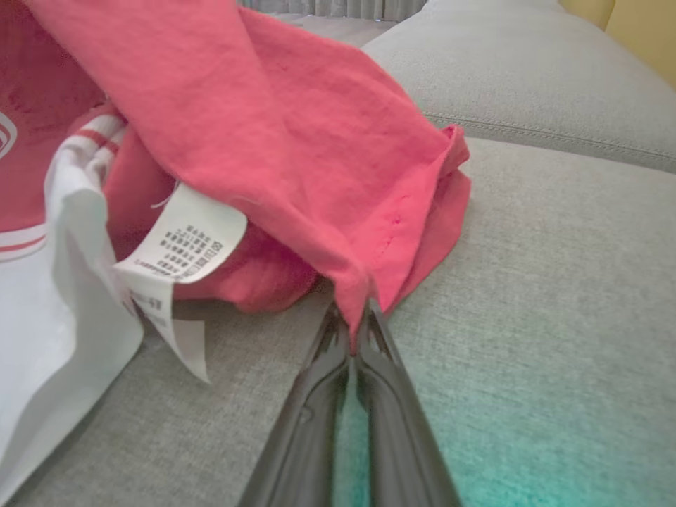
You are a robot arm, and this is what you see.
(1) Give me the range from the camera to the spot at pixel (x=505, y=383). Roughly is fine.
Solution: approximately 4in
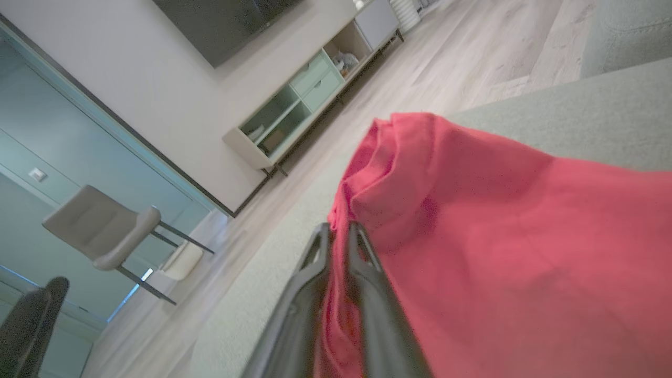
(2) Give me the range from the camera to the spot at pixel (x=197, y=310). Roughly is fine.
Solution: approximately 57in
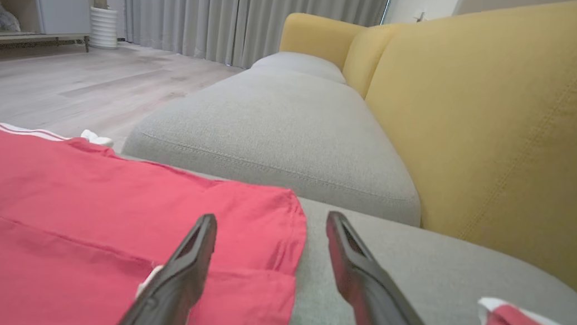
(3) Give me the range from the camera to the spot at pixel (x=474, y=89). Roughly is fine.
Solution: approximately 20in
